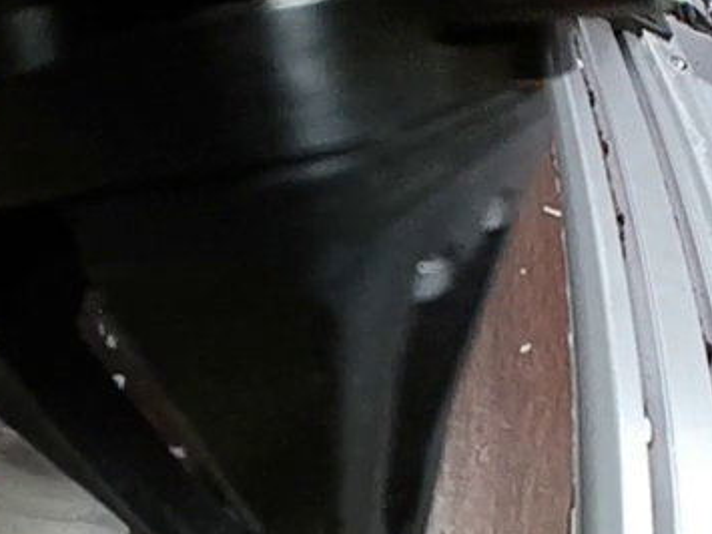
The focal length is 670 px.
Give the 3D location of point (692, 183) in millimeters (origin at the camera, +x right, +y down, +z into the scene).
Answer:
(135, -37, 250)

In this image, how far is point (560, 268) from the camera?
0.191m

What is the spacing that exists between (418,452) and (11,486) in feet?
0.229

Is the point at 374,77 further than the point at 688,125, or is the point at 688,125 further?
the point at 688,125

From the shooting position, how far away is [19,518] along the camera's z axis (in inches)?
3.87

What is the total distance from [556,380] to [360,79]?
14.1 cm

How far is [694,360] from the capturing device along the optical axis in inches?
7.35

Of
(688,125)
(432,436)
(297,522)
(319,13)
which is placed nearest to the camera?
(319,13)

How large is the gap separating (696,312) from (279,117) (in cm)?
20.2

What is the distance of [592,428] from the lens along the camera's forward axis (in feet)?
0.525

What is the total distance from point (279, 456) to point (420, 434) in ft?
0.129

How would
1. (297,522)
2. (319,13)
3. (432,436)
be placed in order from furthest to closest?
(432,436)
(297,522)
(319,13)

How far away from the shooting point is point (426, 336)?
8.9 cm

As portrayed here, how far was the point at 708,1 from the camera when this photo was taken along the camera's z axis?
1.389 ft

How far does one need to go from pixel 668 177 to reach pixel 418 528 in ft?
0.676

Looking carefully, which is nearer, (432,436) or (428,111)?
(428,111)

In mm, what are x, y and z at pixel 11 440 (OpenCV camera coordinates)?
(-61, 30, 106)

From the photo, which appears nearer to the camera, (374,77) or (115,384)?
(374,77)

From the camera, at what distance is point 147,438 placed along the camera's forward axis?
8.3 centimetres

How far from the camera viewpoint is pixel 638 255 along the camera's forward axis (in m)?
0.209

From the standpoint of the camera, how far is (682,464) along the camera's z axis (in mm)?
160

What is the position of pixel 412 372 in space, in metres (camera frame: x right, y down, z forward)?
(0.008, 0.014, 0.089)

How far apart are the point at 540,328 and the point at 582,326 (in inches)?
0.65
